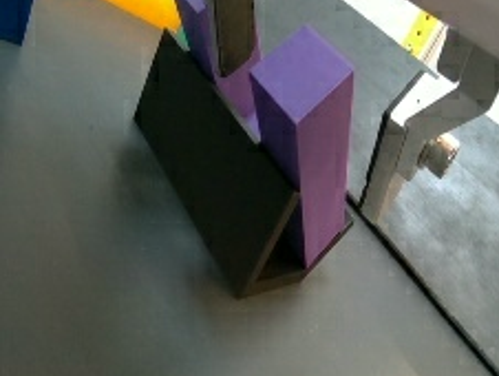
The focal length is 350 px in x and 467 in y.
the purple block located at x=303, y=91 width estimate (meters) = 0.036
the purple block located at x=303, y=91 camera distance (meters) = 0.131
